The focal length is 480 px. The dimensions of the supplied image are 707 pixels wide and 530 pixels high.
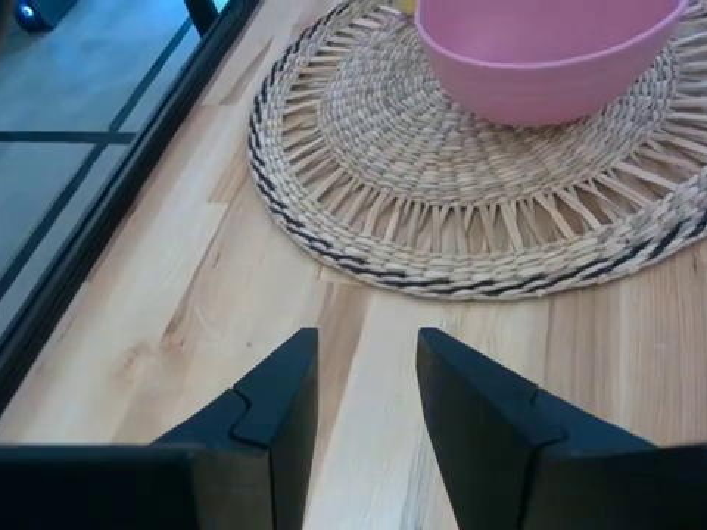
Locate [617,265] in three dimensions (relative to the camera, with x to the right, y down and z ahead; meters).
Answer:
(0.143, 0.000, 0.265)

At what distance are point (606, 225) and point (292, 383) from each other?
10.16 inches

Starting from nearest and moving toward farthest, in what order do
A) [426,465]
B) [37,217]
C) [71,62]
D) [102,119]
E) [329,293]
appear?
[426,465], [329,293], [37,217], [102,119], [71,62]

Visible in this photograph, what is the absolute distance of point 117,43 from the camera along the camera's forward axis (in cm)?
256.7

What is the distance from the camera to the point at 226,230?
353mm

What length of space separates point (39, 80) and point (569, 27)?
3035mm

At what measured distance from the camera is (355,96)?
39.7 centimetres

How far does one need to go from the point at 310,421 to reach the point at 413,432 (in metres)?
0.17

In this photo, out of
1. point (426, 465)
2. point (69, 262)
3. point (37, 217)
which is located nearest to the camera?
point (426, 465)

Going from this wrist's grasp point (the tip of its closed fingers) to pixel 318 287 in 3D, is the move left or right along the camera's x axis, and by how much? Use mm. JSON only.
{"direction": "left", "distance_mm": 26}

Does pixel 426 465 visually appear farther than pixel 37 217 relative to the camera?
No

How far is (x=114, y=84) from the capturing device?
7.569 feet

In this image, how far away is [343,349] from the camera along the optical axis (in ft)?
0.91

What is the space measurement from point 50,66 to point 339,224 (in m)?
3.06

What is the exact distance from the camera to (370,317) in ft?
0.94

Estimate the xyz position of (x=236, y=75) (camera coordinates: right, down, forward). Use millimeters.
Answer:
(-117, -189, 470)

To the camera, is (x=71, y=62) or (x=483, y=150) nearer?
(x=483, y=150)

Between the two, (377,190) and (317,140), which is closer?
(377,190)

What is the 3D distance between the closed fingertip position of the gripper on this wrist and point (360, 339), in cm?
17.1

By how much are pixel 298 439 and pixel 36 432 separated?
300 mm

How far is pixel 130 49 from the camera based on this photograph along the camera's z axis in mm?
2480

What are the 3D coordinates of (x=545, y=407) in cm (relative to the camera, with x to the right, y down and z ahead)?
(2.8, 2.0, 7.0)

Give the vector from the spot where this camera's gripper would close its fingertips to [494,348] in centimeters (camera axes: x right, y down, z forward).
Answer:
(7.1, 2.4, 14.8)

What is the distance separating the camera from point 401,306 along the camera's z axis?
28.4cm

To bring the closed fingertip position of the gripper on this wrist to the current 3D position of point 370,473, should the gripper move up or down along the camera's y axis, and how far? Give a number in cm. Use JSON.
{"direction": "down", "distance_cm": 8.4}

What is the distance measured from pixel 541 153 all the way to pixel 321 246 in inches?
6.10

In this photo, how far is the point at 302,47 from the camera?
1.491 ft
